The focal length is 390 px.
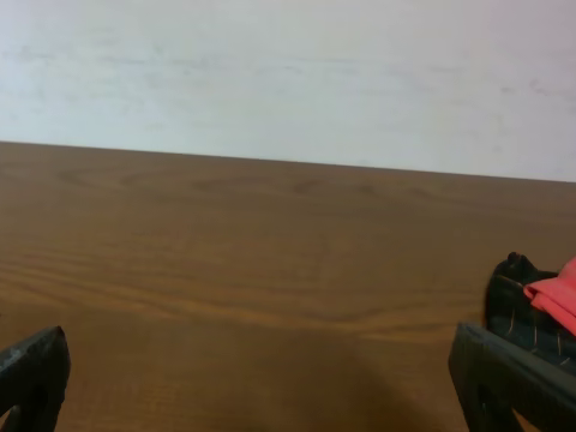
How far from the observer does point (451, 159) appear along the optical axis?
59.0 cm

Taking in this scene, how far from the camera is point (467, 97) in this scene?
21.45 inches

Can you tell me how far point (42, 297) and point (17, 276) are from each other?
44 mm

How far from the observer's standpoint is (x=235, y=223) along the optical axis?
444 millimetres

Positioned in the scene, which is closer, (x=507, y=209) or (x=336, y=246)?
(x=336, y=246)

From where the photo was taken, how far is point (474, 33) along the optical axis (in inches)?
19.89

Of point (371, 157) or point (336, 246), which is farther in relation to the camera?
point (371, 157)

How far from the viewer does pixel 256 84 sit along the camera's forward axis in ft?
1.786

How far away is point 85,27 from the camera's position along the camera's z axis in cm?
51.4

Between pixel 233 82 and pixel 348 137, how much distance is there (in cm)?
18.4

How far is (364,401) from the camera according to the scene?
10.62 inches

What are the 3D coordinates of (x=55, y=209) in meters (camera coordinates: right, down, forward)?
(-0.276, -0.008, 0.440)

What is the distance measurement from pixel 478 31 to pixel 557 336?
37.6 cm

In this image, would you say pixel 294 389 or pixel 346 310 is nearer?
pixel 294 389

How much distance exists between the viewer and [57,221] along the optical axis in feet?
1.373

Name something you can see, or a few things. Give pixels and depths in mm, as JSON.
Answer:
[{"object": "white wall", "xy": [259, 72], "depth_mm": 537}]

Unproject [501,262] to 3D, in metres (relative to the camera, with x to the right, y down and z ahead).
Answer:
(0.219, 0.048, 0.421)

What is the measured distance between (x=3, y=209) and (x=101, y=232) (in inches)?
5.41
